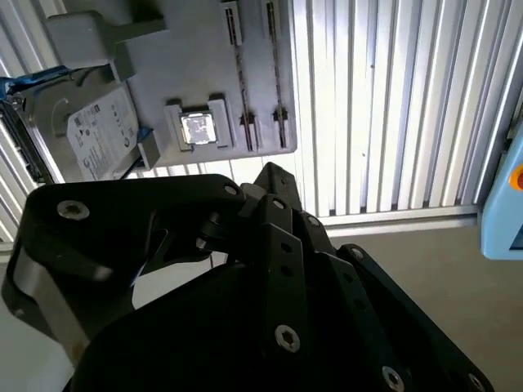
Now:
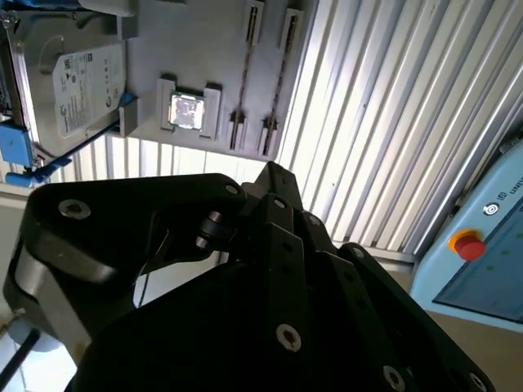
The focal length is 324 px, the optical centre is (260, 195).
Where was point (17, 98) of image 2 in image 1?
[43, 165]
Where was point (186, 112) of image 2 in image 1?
[198, 129]
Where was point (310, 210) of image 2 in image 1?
[347, 187]
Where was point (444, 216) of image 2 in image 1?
[497, 155]
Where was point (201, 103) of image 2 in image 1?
[209, 116]
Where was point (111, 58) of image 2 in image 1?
[117, 102]
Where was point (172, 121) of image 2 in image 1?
[189, 141]
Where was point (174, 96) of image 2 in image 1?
[183, 118]
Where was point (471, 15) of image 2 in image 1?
out of view
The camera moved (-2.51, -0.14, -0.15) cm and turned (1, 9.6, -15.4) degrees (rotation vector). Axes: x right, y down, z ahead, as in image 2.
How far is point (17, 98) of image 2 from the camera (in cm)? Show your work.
Same point in image 1: (43, 165)
Lens distortion: small
Without the rotation = (43, 165) rotated by (-1, -9.6, 15.4) degrees = (-27, 95)
Disparity in x = -27 − 17 = -44 px
Pixels from centre = -27 − 260 = -287 px
Depth = (focal length × move right − pixels from centre × move ahead) ÷ disparity = (324 × (-2.51) − (-287) × (-0.15)) ÷ (-44) = (-813.24 − 43.05) ÷ (-44) = -856.29 ÷ (-44) = 19.5 cm
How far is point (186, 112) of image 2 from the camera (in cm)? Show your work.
Same point in image 1: (198, 129)
Lens distortion: small
Without the rotation = (198, 129) rotated by (-1, -9.6, 15.4) degrees = (161, 110)
Disparity in x = 161 − 186 = -25 px
Pixels from centre = 161 − 260 = -99 px
Depth = (focal length × move right − pixels from centre × move ahead) ÷ disparity = (324 × (-2.51) − (-99) × (-0.15)) ÷ (-25) = (-813.24 − 14.85) ÷ (-25) = -828.09 ÷ (-25) = 33.1 cm
